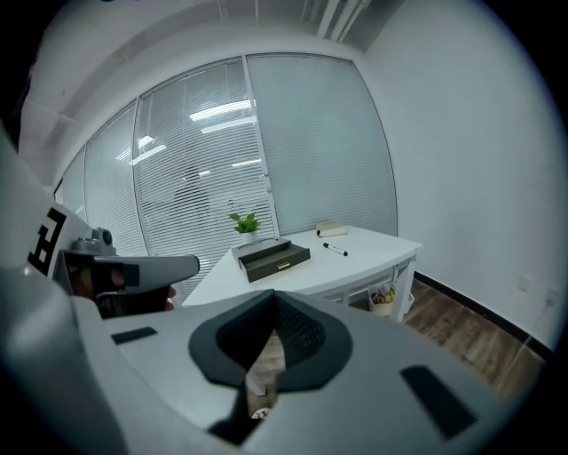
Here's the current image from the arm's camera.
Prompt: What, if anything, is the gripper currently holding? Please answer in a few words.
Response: Nothing; it is empty.

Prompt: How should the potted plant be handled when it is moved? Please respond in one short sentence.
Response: Grasp it gently by the pot and keep it upright, avoiding the leaves.

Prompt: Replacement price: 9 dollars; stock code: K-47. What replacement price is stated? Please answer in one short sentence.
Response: The stated replacement price is 9 dollars.

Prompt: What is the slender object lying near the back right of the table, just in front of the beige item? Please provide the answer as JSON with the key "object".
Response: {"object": "black and white marker pen"}

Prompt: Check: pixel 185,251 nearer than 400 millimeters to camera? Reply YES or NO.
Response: NO

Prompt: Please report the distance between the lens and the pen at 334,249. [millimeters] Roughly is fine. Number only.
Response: 502

